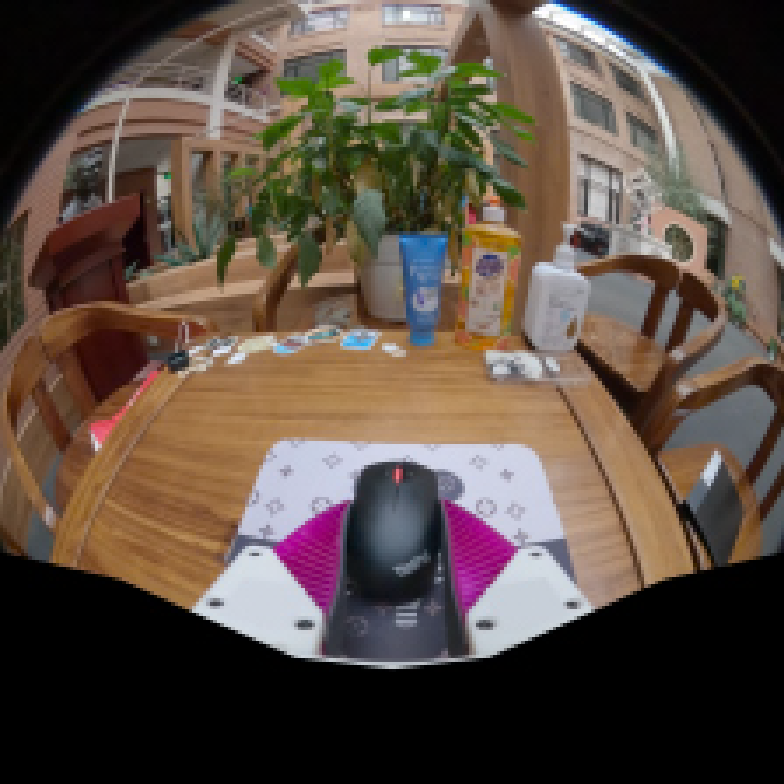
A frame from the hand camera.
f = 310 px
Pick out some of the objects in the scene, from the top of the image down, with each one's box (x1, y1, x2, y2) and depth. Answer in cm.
- orange dish soap bottle: [455, 196, 522, 350]; 34.6 cm
- white pump bottle: [522, 224, 592, 354]; 37.4 cm
- blue squeeze tube: [399, 234, 448, 346]; 36.5 cm
- wooden chair: [578, 256, 724, 430]; 66.8 cm
- blue sticker: [340, 329, 378, 350]; 45.6 cm
- clear plastic package: [483, 350, 592, 385]; 37.9 cm
- patterned mouse pad: [228, 441, 574, 662]; 24.1 cm

